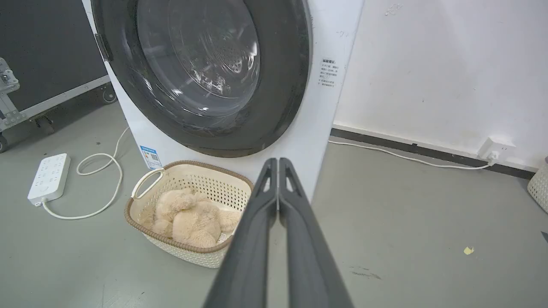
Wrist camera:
Q: I'd like the distance from the camera to pixel 434,249. Answer in a sentence.
A: That's 61.6 cm.
Q: From the camera, how far is pixel 116,125? Tell me briefly.
A: Looks like 106.7 cm.
Q: Distance from pixel 431,196 to pixel 434,249? Tell me briefly.
A: Estimated: 22.8 cm.
Q: Pixel 298,40 is how far from pixel 353,250? Tell me briefly.
A: Approximately 57.7 cm.
Q: What distance separates pixel 363,18 from the camera? Tell me briefly.
A: Roughly 73.2 cm.
Q: distance camera pixel 298,40
Answer in a sentence.
A: The depth is 31.6 cm.
Q: How far would I have to move to get from pixel 116,125 to pixel 363,18 in a straight line? Tell me briefly.
A: About 122.1 cm apart.
